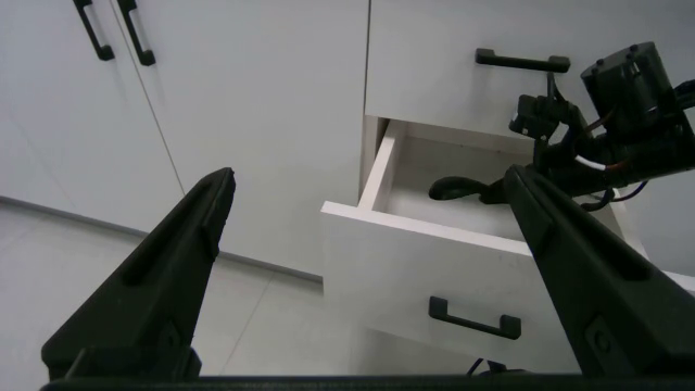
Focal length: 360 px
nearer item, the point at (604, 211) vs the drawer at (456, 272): the drawer at (456, 272)
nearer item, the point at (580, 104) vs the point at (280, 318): the point at (580, 104)
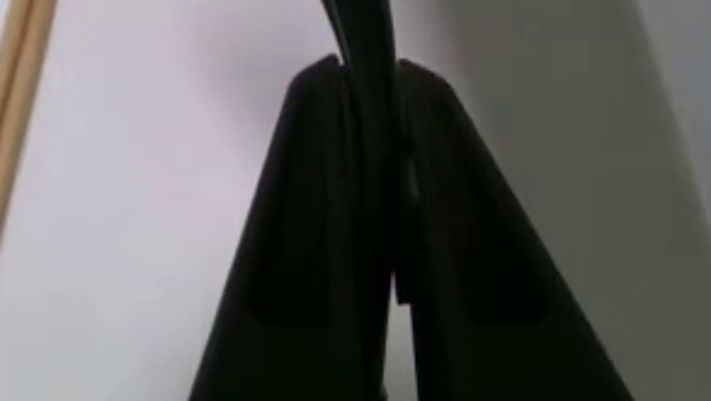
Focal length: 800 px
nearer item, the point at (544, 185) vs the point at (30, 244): the point at (30, 244)
